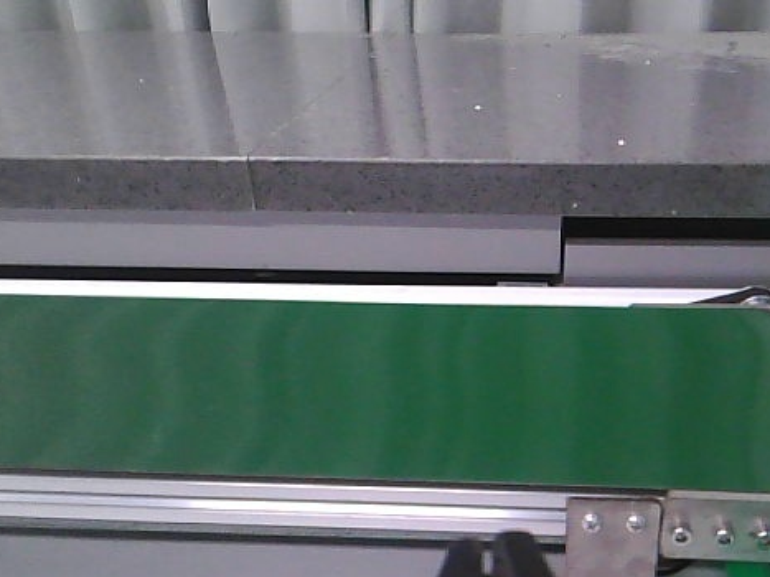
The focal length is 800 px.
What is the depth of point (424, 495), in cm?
29.7
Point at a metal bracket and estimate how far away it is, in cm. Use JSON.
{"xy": [612, 534], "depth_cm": 29.4}
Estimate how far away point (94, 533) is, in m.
0.38
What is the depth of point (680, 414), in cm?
33.0
